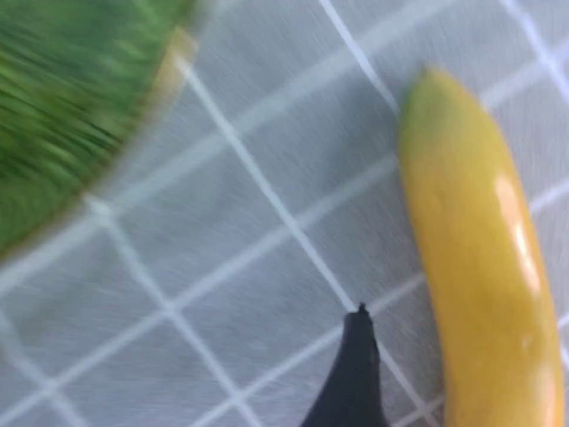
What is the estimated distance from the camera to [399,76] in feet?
0.57

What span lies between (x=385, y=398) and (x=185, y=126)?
113mm

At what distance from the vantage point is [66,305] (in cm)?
18.5

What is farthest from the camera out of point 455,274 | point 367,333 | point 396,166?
point 396,166

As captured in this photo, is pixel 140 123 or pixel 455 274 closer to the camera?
pixel 455 274

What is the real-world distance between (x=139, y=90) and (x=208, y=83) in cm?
2.2

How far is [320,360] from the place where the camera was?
0.594 ft

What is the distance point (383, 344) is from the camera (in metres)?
0.18

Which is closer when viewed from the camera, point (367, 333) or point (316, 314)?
point (367, 333)

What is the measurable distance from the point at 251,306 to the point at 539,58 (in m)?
0.12

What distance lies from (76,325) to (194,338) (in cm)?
4.0

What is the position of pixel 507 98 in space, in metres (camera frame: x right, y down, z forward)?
(0.072, -0.037, 0.172)

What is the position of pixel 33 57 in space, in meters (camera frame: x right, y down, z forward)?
(-0.077, -0.048, 0.171)

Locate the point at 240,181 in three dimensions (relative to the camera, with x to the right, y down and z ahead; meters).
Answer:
(-0.014, -0.011, 0.178)

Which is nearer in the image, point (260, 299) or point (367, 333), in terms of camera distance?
point (367, 333)

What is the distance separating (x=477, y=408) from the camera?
148 mm

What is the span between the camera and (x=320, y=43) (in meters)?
0.17

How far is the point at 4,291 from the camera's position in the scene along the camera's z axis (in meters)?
0.19

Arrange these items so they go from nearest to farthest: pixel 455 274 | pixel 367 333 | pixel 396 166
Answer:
pixel 367 333, pixel 455 274, pixel 396 166

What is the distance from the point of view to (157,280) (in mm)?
182

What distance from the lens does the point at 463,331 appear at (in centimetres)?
14.9

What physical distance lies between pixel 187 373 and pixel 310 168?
0.08 meters

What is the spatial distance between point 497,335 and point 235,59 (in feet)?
0.38
